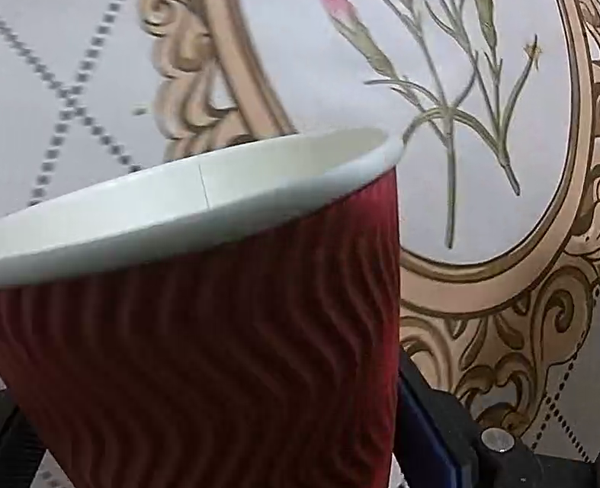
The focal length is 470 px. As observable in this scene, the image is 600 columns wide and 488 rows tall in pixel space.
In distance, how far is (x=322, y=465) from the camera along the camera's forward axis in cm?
7.6

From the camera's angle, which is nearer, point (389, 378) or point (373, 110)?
point (389, 378)

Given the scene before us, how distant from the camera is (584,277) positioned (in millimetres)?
181

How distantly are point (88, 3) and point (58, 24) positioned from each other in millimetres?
14

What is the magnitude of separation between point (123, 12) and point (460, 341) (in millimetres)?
177

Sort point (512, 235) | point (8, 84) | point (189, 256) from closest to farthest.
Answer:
point (189, 256), point (8, 84), point (512, 235)

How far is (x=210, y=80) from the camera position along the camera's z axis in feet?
0.502

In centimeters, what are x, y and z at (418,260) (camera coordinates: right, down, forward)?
(4.4, 0.6, 16.8)

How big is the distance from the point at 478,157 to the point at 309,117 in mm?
67

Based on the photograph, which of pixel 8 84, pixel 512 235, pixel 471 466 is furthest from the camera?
pixel 512 235

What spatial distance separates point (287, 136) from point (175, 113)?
0.041 m

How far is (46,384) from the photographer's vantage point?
60 millimetres

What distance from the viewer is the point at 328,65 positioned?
0.520 ft

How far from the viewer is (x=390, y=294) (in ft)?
0.263

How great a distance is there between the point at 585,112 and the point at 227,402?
0.197 m

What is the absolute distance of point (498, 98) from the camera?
0.169 metres

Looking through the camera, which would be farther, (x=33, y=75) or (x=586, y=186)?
(x=586, y=186)

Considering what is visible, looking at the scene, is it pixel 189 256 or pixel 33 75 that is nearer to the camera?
pixel 189 256

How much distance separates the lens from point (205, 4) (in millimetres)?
150

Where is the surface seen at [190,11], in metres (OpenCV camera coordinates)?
(-0.037, -0.083, 0.150)

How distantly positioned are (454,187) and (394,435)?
0.100m

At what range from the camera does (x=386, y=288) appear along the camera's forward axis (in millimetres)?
77

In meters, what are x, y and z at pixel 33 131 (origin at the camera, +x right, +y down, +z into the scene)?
(-0.095, -0.040, 0.145)
